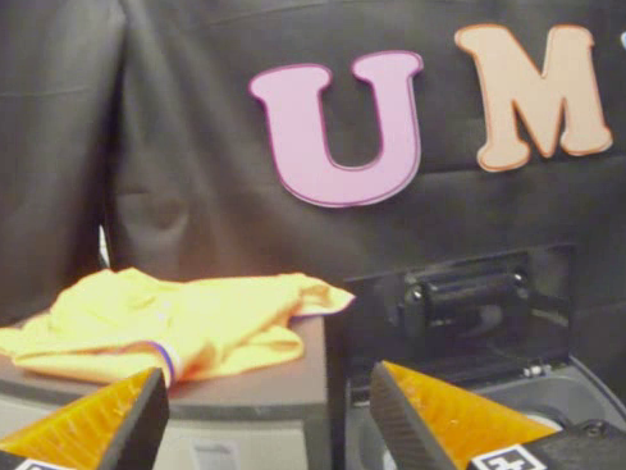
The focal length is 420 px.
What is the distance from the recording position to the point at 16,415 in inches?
10.89

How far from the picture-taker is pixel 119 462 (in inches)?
3.31

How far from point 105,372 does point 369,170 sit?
569 millimetres

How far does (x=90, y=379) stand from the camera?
276 mm

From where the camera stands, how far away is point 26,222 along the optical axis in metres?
0.57

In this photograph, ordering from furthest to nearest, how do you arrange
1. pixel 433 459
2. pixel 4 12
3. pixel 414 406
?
pixel 4 12, pixel 414 406, pixel 433 459

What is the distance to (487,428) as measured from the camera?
9.8 cm

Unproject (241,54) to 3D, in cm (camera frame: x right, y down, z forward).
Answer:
(-12.5, -37.6, 69.0)

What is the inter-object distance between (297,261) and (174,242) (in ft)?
0.78

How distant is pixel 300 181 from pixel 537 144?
17.81 inches

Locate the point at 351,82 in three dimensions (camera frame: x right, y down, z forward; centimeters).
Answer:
(7.3, -30.4, 68.9)

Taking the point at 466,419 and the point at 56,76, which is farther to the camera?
the point at 56,76

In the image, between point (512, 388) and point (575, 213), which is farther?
point (575, 213)

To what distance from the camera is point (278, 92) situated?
2.296ft

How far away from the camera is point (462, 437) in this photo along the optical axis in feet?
0.31

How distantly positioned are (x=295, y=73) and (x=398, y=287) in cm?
45.4

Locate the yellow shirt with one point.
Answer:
[165,324]

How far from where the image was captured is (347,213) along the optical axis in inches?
29.02
